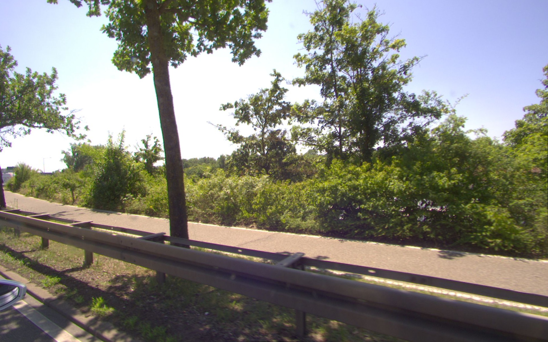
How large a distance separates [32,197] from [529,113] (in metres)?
25.9

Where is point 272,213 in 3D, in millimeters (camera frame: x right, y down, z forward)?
(-51, 906, 7112)

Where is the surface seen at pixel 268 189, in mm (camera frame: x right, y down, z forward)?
(-142, 320, 7193)

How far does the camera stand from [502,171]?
17.9 ft

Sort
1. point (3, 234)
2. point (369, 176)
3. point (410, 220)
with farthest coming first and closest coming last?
point (3, 234), point (369, 176), point (410, 220)

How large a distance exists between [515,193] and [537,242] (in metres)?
1.57

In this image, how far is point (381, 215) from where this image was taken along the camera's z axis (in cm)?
568

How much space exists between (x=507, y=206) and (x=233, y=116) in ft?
41.8

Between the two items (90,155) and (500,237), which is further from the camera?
(90,155)

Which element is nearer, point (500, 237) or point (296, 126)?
point (500, 237)

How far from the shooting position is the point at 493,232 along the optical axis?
465cm

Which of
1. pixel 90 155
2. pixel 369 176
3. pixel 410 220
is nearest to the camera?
pixel 410 220

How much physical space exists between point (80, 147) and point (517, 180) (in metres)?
19.5

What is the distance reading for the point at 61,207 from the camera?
43.1 feet

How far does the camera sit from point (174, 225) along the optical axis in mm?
7998

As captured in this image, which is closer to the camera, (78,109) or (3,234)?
(3,234)

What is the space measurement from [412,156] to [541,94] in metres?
4.56

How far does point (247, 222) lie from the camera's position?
754cm

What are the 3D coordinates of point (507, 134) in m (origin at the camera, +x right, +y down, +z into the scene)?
(6.44, -1.12, 7.75)

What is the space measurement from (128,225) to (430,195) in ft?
26.0

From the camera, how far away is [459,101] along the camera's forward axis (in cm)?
618

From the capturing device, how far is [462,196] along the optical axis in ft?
17.0

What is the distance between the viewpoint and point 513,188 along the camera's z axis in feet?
16.4
